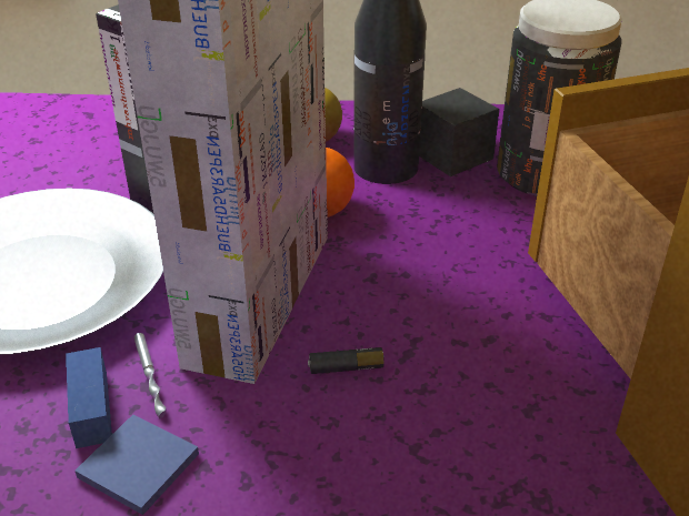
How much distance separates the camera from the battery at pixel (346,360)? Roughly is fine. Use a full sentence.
From the look of it, the battery at pixel (346,360) is 579 mm from the camera.
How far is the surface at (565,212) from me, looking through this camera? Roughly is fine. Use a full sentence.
The image puts the surface at (565,212) at a depth of 603 mm.
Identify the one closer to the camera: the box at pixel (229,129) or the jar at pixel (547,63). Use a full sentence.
Checking the box at pixel (229,129) against the jar at pixel (547,63), the one with less depth is the box.
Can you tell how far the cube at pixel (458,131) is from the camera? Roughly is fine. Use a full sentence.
The scene depth at the cube at pixel (458,131) is 760 mm.
